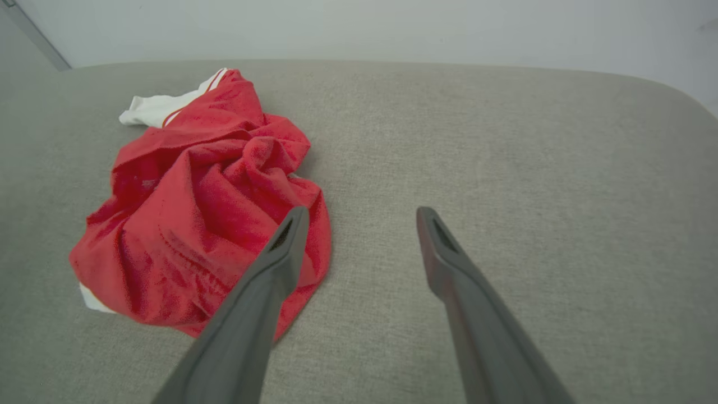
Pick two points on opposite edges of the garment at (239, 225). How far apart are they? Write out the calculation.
Real size ≈ 15.0 cm
Edge pixels: (114, 164), (328, 269)
Size in the image = √((328 − 114)² + (269 − 164)²) = 238 px
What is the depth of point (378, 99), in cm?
31.8
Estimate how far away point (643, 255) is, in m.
0.19
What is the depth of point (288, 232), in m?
0.10
